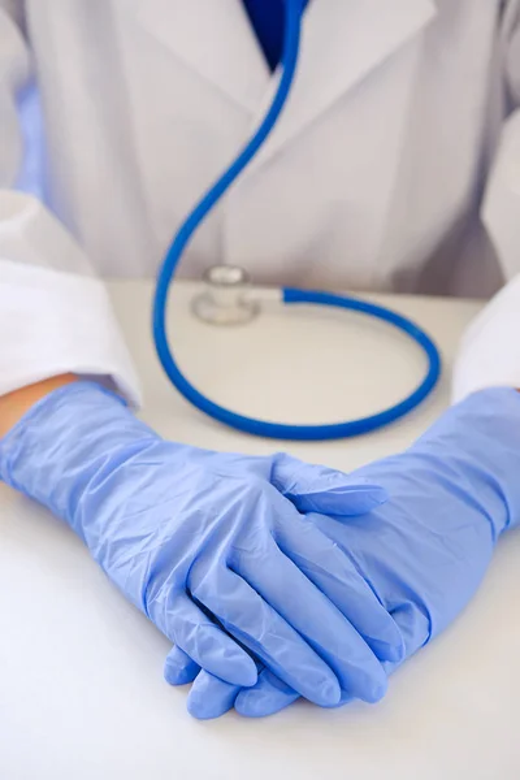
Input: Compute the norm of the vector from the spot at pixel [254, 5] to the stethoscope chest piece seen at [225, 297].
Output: The distance is about 17.4 centimetres.
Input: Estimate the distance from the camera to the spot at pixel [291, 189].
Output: The depth is 80.2 centimetres.
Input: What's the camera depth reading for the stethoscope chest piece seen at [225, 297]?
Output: Looks like 78.0 centimetres.
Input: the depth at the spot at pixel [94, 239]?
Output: Maybe 84.6 centimetres.
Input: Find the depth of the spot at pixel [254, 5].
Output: About 77.9 centimetres.
